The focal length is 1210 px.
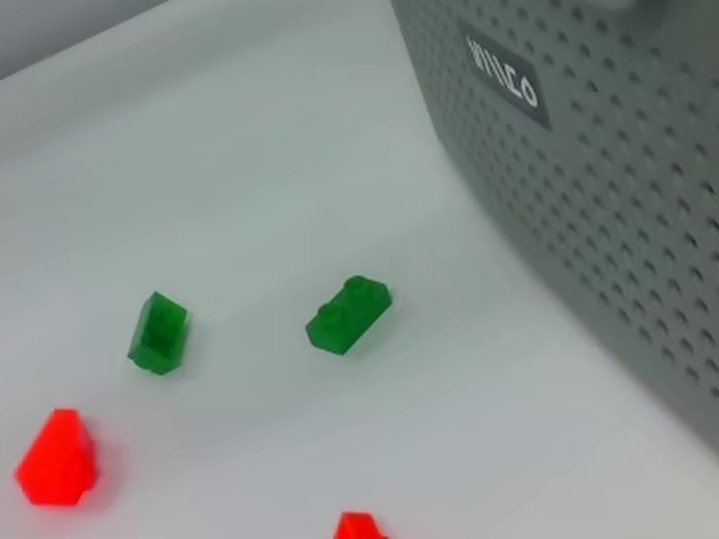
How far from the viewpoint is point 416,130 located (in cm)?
55.0

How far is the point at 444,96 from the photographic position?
447mm

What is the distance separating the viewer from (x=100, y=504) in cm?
42.6

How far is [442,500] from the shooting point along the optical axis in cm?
38.0

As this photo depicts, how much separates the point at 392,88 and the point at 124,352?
193mm

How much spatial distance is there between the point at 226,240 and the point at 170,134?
0.388 ft

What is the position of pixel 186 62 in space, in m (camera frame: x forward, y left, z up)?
(0.688, 0.100, 0.119)

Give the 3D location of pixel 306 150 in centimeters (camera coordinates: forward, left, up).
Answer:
(56.8, 2.5, 5.6)

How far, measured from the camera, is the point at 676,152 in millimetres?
277

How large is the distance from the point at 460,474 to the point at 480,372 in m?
0.044

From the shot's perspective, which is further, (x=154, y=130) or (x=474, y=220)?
(x=154, y=130)

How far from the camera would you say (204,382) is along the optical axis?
459mm

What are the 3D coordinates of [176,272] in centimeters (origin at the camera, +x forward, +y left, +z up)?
(52.3, 7.9, -0.1)

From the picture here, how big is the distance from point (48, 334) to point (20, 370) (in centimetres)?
2.2

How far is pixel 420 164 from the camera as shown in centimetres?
52.8

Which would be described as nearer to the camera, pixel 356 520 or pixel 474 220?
pixel 356 520

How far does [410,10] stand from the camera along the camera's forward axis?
0.441 m

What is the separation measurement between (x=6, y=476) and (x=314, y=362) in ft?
0.403

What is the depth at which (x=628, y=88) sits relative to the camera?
0.281m

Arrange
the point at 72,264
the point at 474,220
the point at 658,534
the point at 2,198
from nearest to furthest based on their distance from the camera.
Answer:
the point at 658,534, the point at 474,220, the point at 72,264, the point at 2,198

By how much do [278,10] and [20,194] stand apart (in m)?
0.189

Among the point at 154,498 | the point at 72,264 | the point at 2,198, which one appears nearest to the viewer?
the point at 154,498

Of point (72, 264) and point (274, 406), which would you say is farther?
point (72, 264)
